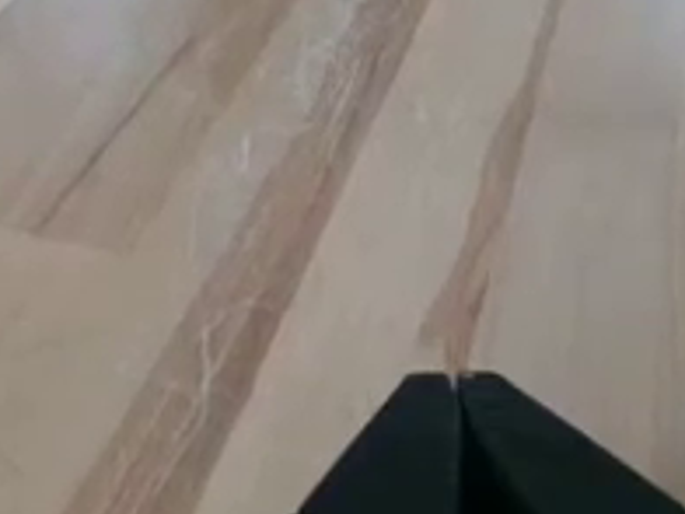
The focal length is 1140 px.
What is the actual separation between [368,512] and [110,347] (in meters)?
0.211

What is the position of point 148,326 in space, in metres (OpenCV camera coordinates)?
(-0.048, 0.017, 0.284)

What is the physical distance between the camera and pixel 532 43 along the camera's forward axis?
15.77 inches

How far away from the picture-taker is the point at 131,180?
32.7cm

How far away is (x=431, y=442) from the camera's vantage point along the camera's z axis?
0.289 feet

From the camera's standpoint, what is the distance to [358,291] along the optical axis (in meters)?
0.299

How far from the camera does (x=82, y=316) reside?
0.937 feet

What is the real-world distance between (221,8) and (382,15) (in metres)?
0.058

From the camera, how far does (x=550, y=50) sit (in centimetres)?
39.9

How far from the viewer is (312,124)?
354 mm

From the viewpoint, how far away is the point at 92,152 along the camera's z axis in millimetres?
336

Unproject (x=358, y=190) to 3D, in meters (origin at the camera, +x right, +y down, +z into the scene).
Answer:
(0.005, -0.020, 0.331)

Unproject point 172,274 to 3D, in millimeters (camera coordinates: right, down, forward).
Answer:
(-45, 4, 299)

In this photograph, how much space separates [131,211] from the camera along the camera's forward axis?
318 mm

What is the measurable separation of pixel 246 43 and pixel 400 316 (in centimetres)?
13.8

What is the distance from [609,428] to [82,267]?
0.140 m
